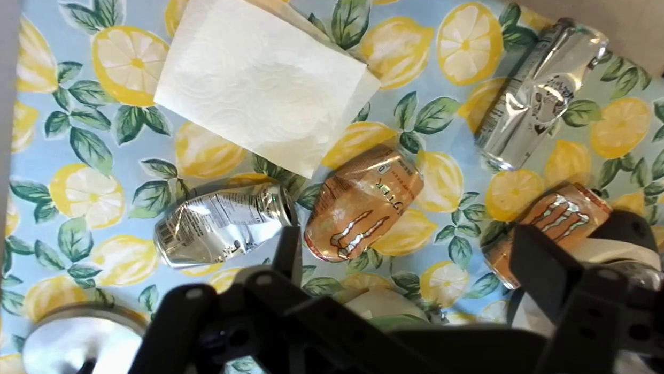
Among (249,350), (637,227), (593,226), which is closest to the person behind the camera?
(249,350)

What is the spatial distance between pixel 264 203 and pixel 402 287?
243 mm

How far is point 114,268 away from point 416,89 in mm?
412

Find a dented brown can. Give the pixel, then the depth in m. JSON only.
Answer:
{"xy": [363, 204], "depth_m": 0.423}

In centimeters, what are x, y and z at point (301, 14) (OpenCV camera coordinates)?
(-3.0, -16.7, 38.3)

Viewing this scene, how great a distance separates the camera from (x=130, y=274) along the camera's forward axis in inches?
18.89

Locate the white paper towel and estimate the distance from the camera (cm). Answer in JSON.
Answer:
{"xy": [263, 87], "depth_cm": 40.7}

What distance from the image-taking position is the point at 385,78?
1.373 feet

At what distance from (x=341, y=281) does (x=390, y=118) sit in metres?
0.227

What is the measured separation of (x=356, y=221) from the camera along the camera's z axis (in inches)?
16.68

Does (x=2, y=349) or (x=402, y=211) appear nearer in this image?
(x=402, y=211)

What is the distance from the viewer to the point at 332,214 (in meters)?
0.432

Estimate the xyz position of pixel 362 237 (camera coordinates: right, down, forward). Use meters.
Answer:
(0.033, 0.054, 0.422)

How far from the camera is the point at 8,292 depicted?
46.7 centimetres

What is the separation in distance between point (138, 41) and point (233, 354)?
0.361m

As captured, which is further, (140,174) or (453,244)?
(453,244)

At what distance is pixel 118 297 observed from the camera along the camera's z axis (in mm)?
490

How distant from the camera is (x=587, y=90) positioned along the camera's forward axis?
1.490ft

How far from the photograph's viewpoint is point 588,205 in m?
0.472
